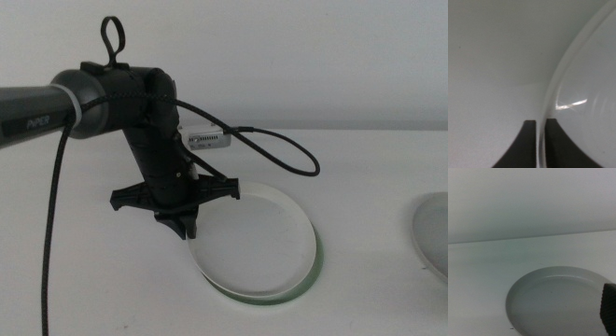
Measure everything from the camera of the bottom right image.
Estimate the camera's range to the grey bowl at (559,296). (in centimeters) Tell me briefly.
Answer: Depth: 37.5 cm.
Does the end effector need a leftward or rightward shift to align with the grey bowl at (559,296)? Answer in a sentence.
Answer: I'm going with right.
